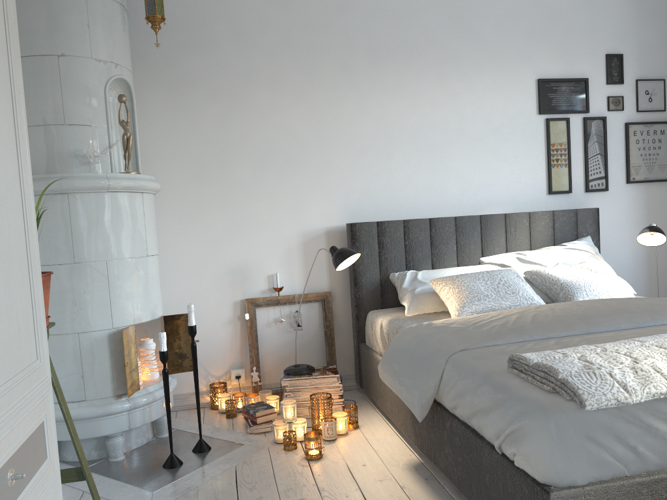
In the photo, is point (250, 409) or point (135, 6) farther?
point (135, 6)

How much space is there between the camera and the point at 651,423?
61.8 inches

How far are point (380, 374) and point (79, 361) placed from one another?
136 cm

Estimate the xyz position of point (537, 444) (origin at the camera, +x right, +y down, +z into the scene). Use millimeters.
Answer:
(551, 500, 1564)

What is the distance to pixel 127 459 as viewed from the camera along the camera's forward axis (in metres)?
2.71

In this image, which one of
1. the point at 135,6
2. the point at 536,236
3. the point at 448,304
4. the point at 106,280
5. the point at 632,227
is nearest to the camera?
the point at 106,280

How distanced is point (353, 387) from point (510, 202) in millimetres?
1589

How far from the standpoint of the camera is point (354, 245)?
346 centimetres

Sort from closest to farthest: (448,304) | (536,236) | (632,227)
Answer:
(448,304) → (536,236) → (632,227)

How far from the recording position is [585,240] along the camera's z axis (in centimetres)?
367

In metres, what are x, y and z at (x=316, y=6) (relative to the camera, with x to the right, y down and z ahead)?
(-0.10, -1.54, 3.50)

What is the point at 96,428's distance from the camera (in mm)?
2631

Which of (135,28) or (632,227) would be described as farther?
(632,227)

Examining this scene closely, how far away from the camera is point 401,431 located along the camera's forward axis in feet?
9.08

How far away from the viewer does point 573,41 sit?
385 cm

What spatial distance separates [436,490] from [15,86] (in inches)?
76.9

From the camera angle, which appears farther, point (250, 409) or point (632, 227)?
point (632, 227)

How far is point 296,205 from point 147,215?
0.98 meters

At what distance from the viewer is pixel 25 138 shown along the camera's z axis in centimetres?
110

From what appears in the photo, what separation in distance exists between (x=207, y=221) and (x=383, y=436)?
5.26 feet

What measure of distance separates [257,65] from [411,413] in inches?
86.4

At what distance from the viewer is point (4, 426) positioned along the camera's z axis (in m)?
0.89

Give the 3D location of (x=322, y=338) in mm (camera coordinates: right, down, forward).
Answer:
(-67, 491, 3620)
